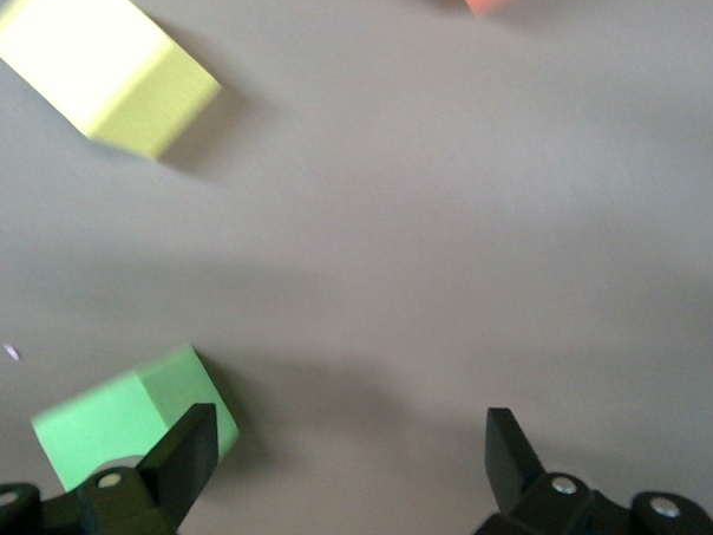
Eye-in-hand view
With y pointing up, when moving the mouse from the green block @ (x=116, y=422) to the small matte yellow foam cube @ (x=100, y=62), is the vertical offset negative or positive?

positive

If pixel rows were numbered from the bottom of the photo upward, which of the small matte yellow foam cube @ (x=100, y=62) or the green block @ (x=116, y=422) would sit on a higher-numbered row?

the small matte yellow foam cube

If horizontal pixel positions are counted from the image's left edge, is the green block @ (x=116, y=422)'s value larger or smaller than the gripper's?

smaller

